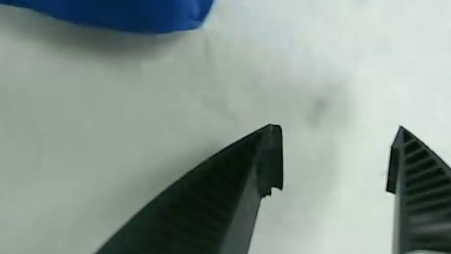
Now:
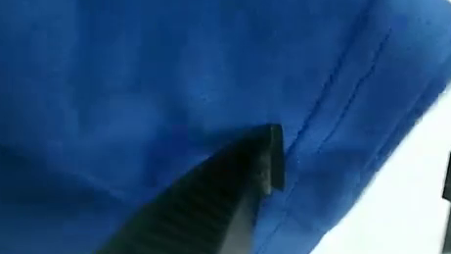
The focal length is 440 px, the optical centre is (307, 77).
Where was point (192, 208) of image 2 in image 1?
on the gripper
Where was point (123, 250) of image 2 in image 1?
on the gripper
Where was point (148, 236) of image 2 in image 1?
on the gripper
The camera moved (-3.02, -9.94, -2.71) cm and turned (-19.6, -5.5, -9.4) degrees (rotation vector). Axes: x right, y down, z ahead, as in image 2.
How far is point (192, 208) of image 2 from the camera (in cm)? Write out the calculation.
Match in image 1: it moves with the camera, so can't triangulate
Depth ≈ 9.5 cm
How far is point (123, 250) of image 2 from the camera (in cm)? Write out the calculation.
Match in image 1: it moves with the camera, so can't triangulate
Depth ≈ 8.3 cm
